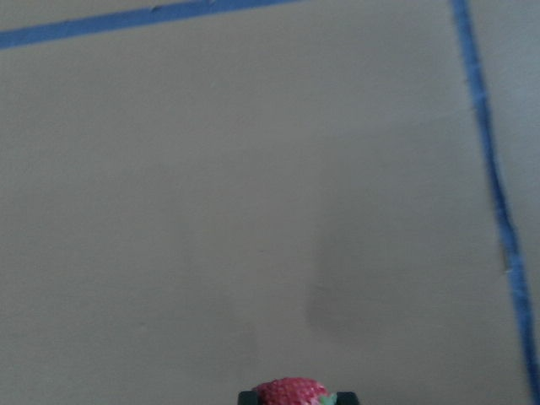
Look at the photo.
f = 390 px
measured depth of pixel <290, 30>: 0.229 m.
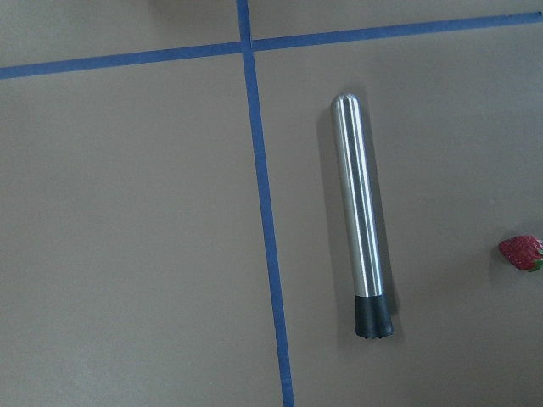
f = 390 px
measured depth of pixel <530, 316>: 0.359 m.
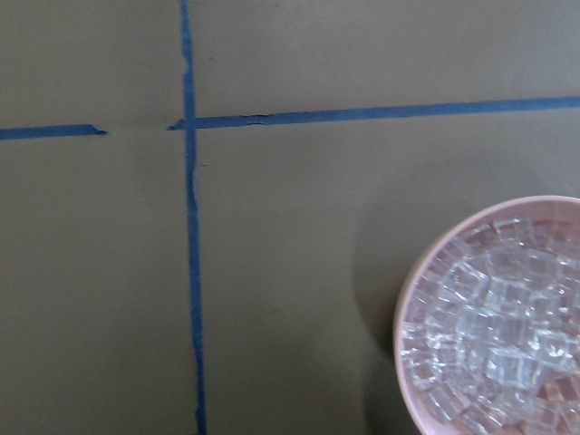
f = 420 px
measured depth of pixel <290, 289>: 0.374 m.
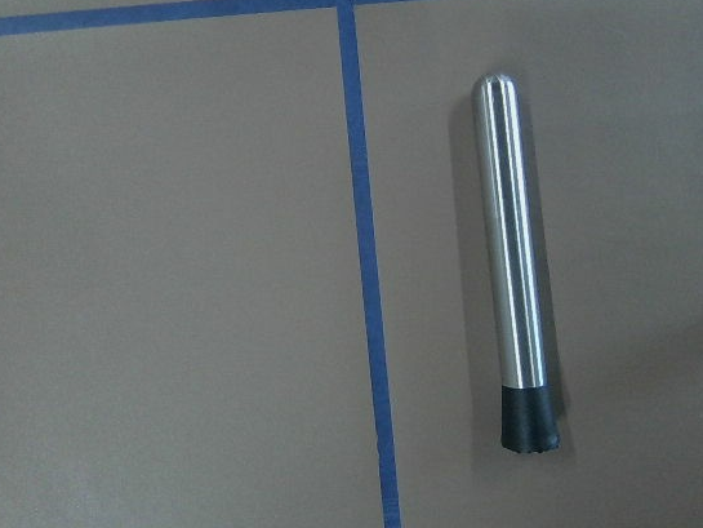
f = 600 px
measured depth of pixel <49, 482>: 0.347 m.
